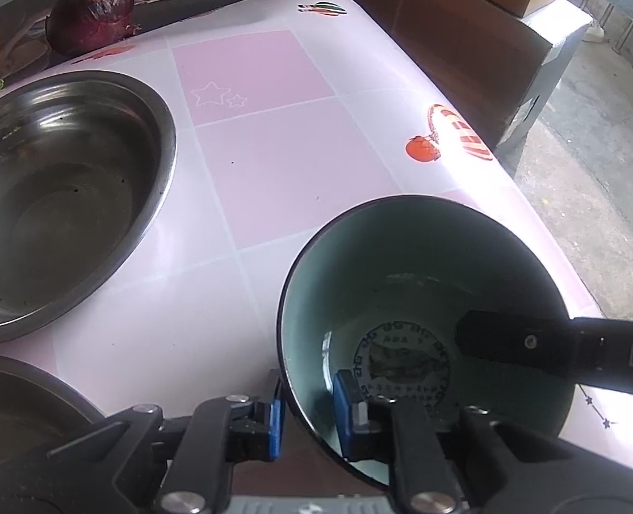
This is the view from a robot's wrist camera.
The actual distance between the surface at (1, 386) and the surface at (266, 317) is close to 5 inches.
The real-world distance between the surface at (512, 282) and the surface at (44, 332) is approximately 9 inches.
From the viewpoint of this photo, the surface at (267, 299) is 8 inches away.
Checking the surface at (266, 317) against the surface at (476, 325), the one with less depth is the surface at (476, 325).
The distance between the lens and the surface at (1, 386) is 5 inches.
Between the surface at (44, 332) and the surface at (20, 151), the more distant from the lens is the surface at (20, 151).
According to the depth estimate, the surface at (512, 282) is 6 inches from the camera.
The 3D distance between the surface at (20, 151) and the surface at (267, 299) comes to 7 inches.
